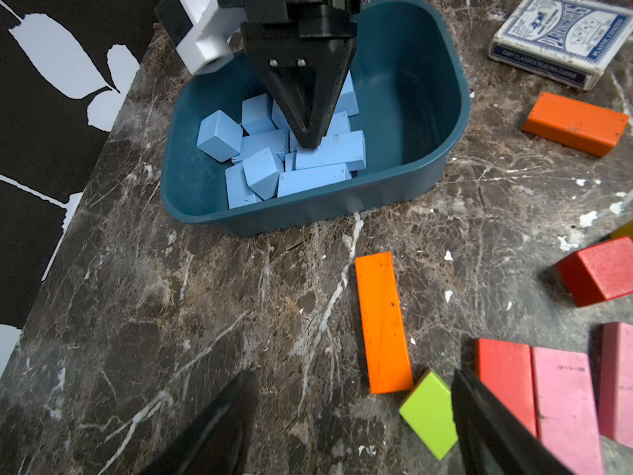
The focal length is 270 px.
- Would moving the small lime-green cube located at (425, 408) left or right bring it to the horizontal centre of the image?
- left
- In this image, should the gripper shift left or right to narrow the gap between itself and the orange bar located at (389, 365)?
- right
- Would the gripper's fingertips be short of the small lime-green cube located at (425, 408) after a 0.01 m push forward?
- yes
